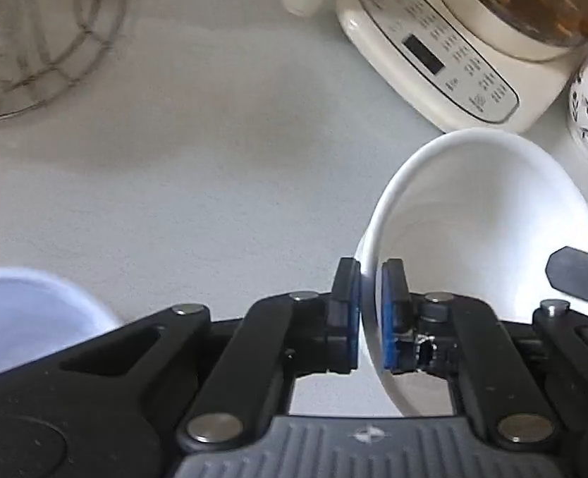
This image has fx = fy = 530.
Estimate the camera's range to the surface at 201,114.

Approx. 30.5 cm

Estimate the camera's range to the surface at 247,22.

Approx. 32.8 cm

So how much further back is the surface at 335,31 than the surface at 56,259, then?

Approx. 8.4 cm

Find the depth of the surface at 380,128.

Approx. 33.6 cm

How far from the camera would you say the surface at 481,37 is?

Approx. 33.4 cm

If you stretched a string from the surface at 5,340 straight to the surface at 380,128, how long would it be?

Approx. 26.0 cm

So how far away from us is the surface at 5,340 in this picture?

Approx. 24.0 cm

